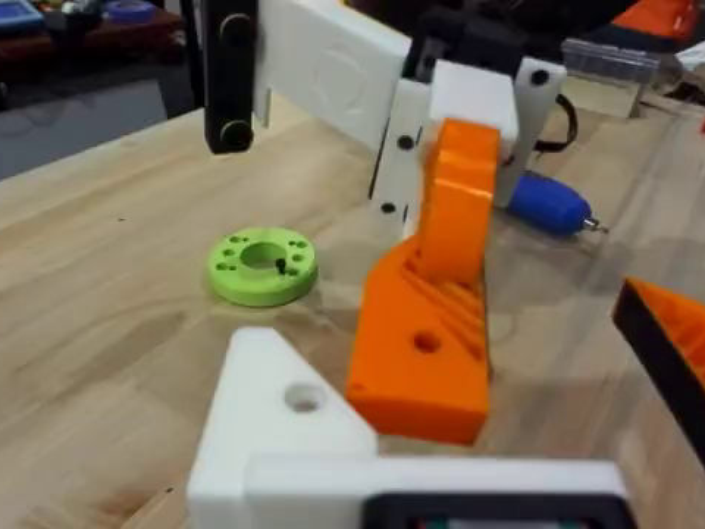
Prompt: Checking: how far is the spot at pixel column 401, row 497 from my camera right now?
Response: Roughly 0.084 metres.

Prompt: Do you think the spot at pixel column 438, row 409 or the spot at pixel column 232, row 313 is closer to the camera?
Response: The spot at pixel column 438, row 409.

Prompt: How far from the camera would you say the spot at pixel column 298, row 397 is?
Response: Roughly 0.114 metres.

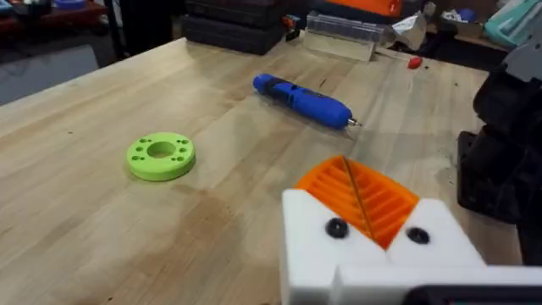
Prompt: Checking: how far is the spot at pixel column 394, row 202 from my camera right now?
Response: Roughly 0.165 metres.

Prompt: Do you think the spot at pixel column 292, row 58 or the spot at pixel column 84, row 137 is closer to the camera?
Response: The spot at pixel column 84, row 137.

Prompt: How far from the camera would you say the spot at pixel column 230, row 12 is?
Response: Roughly 0.753 metres.

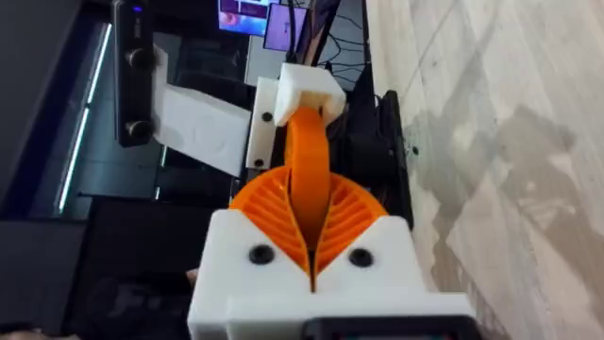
Prompt: Checking: how far is the spot at pixel column 447, row 184 from my camera right now?
Response: Roughly 0.342 metres.

Prompt: Do you think the spot at pixel column 344, row 268 or the spot at pixel column 570, row 270 is closer to the camera?
Response: The spot at pixel column 344, row 268.

Prompt: How far from the camera would you say the spot at pixel column 176, row 185 is?
Response: Roughly 3.278 metres.

